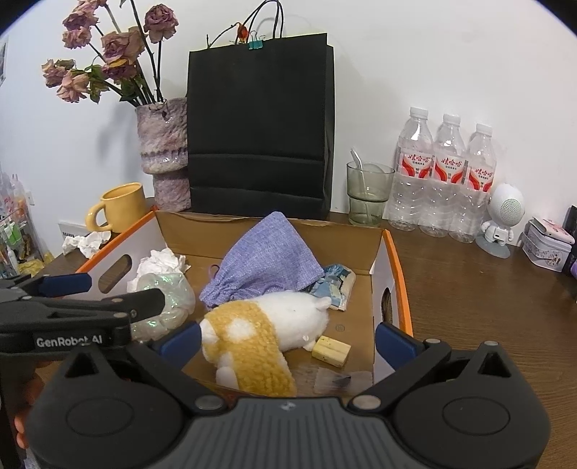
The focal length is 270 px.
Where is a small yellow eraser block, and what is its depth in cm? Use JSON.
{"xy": [331, 351], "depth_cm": 23.4}
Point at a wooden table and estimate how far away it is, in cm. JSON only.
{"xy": [487, 307], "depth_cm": 29.0}
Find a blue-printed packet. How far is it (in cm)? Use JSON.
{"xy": [337, 285], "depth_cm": 30.3}
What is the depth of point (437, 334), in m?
0.260
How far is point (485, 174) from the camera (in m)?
0.357
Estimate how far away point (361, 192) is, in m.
0.437
